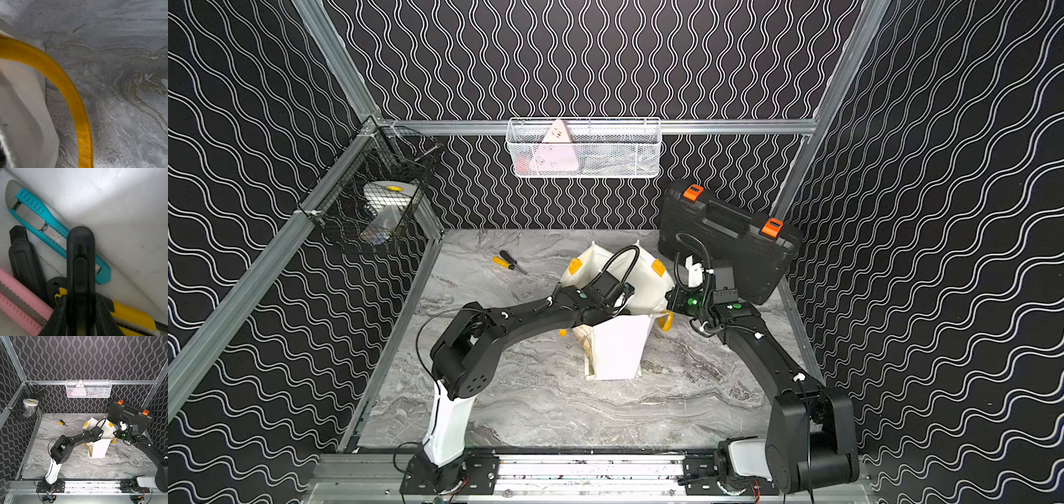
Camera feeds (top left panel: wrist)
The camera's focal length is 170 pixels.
quick q: the point at x=118, y=77 under 10 cm from the cam?
no

Relative to the point at x=166, y=154, how far back does the point at x=166, y=23 sit?
3.3 cm

Out of the point at x=124, y=137 and the point at x=38, y=37, which one is the farther away?
the point at x=38, y=37

Give the 3D distance separating the point at x=118, y=77 and the point at x=138, y=32.
6.2 cm

Let me check the distance from the point at x=93, y=53 to the point at x=166, y=154.
14.5 cm

Next, the distance between the point at x=38, y=37 and the point at x=124, y=137.
20.7 cm

Find the depth of the point at x=93, y=53.
26.9 cm

